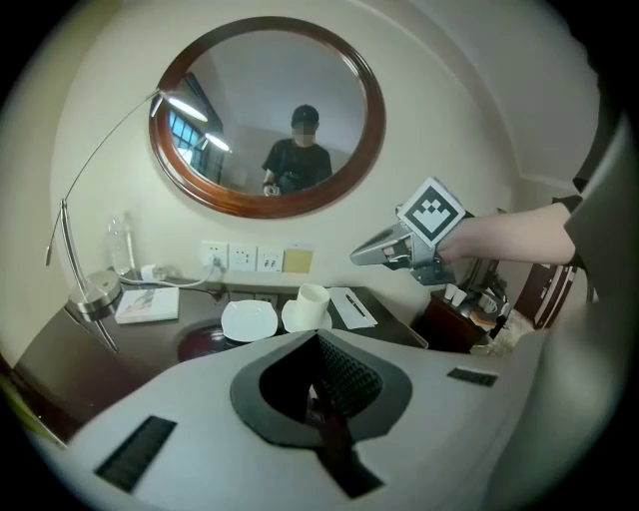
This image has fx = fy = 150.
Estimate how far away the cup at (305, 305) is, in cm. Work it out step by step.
Physical size ≈ 7.8 cm
Edges: (295, 303), (325, 311)
Size in the image = √((325 − 295)² + (311 − 303)²) = 31 px
Depth = focal length × physical size ÷ size in the image = 150 × 7.8 ÷ 31 = 37.7 cm
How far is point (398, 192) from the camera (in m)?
0.57
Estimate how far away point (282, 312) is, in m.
0.41
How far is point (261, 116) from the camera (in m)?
0.34
